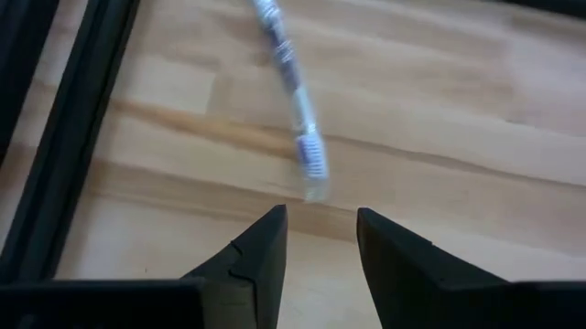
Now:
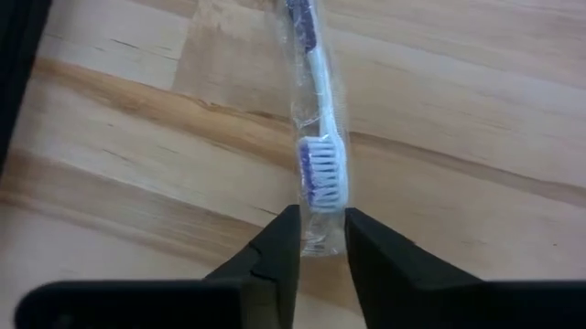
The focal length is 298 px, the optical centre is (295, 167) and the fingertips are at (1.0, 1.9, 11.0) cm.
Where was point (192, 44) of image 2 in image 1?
[218, 87]
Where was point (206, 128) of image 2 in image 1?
[231, 137]
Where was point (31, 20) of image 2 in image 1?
[111, 76]
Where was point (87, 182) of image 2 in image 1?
[153, 176]
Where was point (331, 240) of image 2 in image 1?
[317, 194]
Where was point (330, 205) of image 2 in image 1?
[317, 172]
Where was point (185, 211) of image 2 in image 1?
[223, 189]
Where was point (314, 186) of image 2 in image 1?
[308, 161]
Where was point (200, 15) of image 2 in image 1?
[222, 71]
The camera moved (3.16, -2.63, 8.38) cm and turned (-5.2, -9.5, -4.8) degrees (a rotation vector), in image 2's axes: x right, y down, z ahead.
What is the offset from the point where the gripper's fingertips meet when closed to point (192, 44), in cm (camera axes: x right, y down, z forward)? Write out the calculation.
In image 1: (218, 87)
Lens distortion: small
Without the rotation = (218, 87) rotated by (5.2, 9.5, 4.8) degrees = (276, 56)
Parallax in x = 276 - 192 = 84 px
Pixels from centre = 276 - 295 = -19 px
Depth = (focal length × move right - pixels from centre × move ahead) / parallax = (298 × 3.16 - (-19) × 8.38) / 84 = (941.68 - (-159.22)) / 84 = 1100.9 / 84 = 13.1 cm
Right of the camera = (x - centre x) × depth / focal length = (192 - 295) × 13.1 / 298 = -4.5 cm
Down from the camera = (y - centre y) × depth / focal length = (44 - 167) × 13.1 / 298 = -5.4 cm
From the fingertips = (right, down, depth) - fingertips = (-4.5, -5.4, 13.1) - (1.0, 1.9, 11.0) = (-5.5, -7.3, 2.1) cm
Between the fingers? no
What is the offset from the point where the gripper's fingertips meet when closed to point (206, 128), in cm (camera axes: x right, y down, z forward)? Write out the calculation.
In image 1: (231, 137)
Lens distortion: small
Without the rotation = (231, 137) rotated by (5.2, 9.5, 4.8) degrees = (285, 107)
Parallax in x = 285 - 206 = 79 px
Pixels from centre = 285 - 295 = -10 px
Depth = (focal length × move right - pixels from centre × move ahead) / parallax = (298 × 3.16 - (-10) × 8.38) / 79 = (941.68 - (-83.8)) / 79 = 1025.48 / 79 = 13.0 cm
Right of the camera = (x - centre x) × depth / focal length = (206 - 295) × 13.0 / 298 = -3.9 cm
Down from the camera = (y - centre y) × depth / focal length = (128 - 167) × 13.0 / 298 = -1.7 cm
From the fingertips = (right, down, depth) - fingertips = (-3.9, -1.7, 13.0) - (1.0, 1.9, 11.0) = (-4.9, -3.6, 2.0) cm
Between the fingers? no
